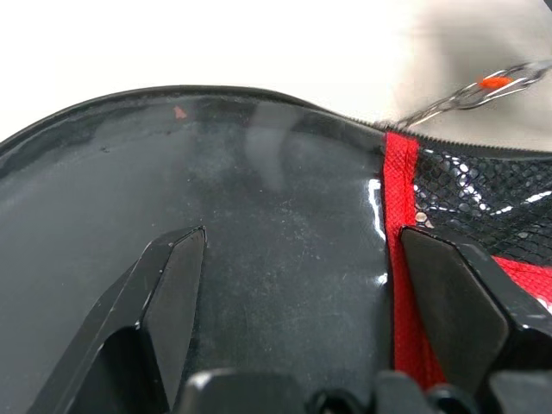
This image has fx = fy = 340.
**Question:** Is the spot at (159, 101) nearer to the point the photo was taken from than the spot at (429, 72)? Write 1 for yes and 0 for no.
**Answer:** 1

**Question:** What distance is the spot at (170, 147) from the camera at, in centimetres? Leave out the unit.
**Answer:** 13.0

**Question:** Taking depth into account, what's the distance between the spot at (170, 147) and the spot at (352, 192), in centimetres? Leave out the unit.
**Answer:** 7.0

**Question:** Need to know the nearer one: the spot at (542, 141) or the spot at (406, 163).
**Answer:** spot at (406, 163)

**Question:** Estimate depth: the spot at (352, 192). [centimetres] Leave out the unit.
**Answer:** 11.6

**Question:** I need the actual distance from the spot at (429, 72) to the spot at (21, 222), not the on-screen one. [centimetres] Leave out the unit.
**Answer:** 18.8

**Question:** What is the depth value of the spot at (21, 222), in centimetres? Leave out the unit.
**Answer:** 11.5

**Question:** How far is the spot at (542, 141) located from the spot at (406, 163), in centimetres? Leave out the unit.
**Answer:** 7.1

